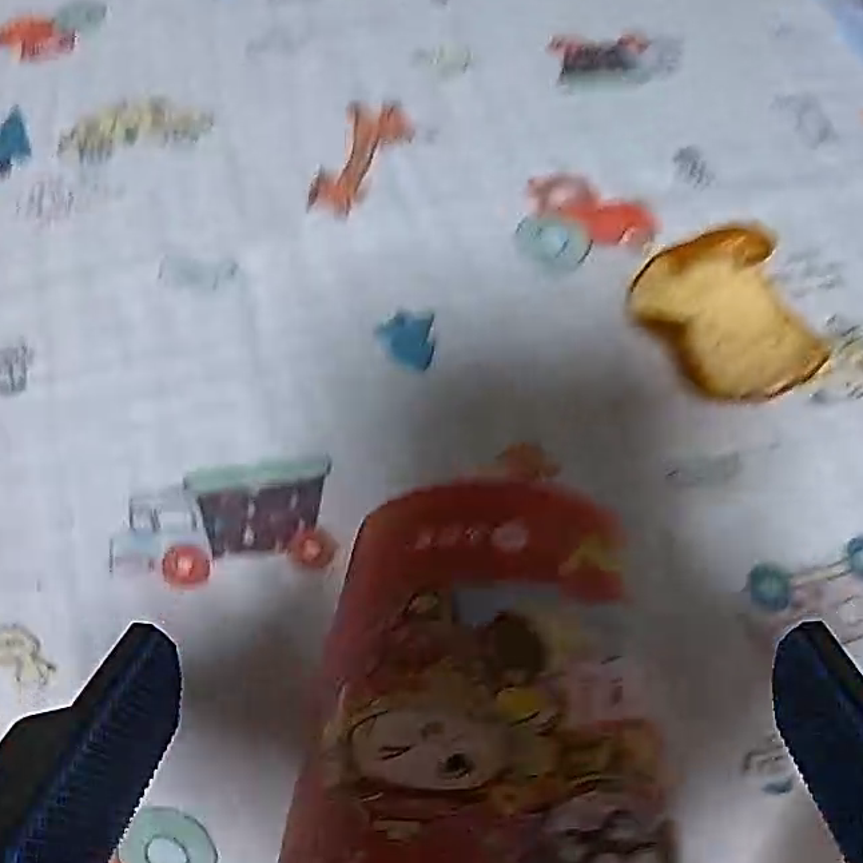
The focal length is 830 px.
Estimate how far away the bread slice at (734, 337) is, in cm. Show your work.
True size ≈ 4.8 cm
Edges: (682, 241), (769, 400)
Apparent size = sqrt((769 - 682)^2 + (400 - 241)^2) = 181 px
Depth = focal length * true size / apparent size = 830 * 4.8 / 181 = 22.0 cm
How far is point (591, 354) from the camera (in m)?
0.221
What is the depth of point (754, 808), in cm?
17.1
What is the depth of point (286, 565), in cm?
18.6
